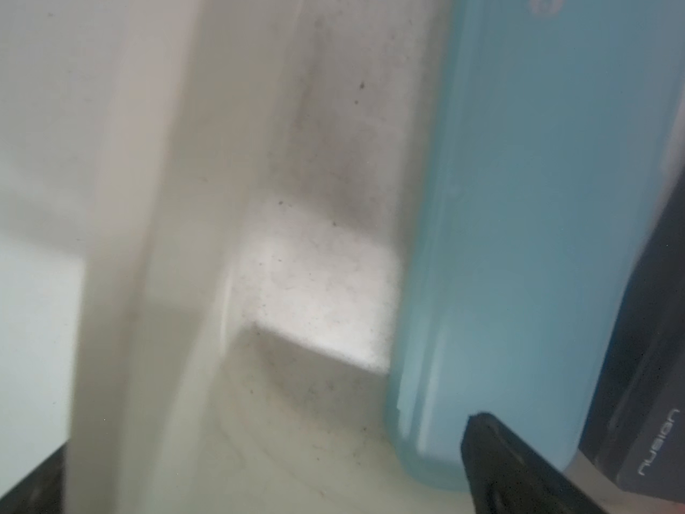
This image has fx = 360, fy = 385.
- Depth reading at point (548, 54)? Use centimeters. Format: JSON
- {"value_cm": 12.6}
- closer one? point (543, 497) / point (429, 89)
Format: JSON
- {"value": "point (543, 497)"}
- the depth at point (176, 79)? Use centimeters. Format: JSON
- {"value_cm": 10.8}
- Where along the depth axis is point (139, 107), counting from the camera? Use centimeters. Format: JSON
- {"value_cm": 10.8}
